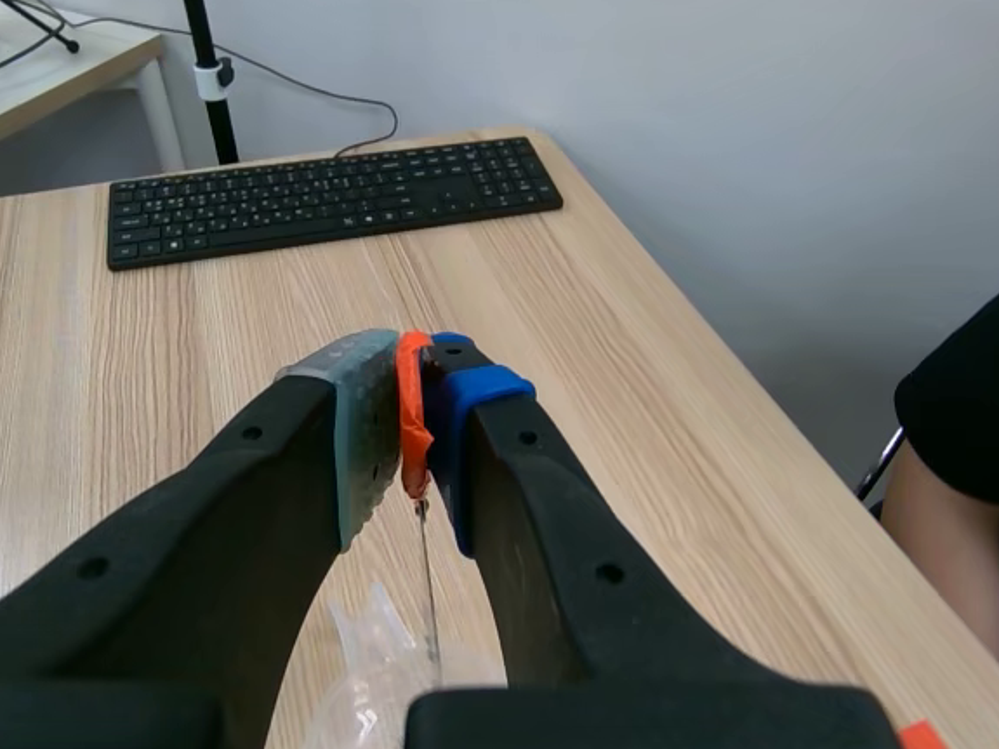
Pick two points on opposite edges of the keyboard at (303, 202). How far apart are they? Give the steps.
Actual span ≈ 41.4 cm
Opposite edges: (109, 227), (546, 171)
Span in the image = √((546 − 109)² + (227 − 171)²) = 441 px
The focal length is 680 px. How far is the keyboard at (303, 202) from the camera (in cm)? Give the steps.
Distance = focal length × actual span / span in the image = 680 × 41.4 / 441 = 63.8 cm
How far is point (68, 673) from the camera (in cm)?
5.2
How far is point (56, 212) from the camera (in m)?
0.627
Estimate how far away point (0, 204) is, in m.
0.635
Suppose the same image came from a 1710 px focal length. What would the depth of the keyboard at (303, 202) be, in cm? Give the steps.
Distance = focal length × actual span / span in the image = 1710 × 41.4 / 441 = 160.5 cm
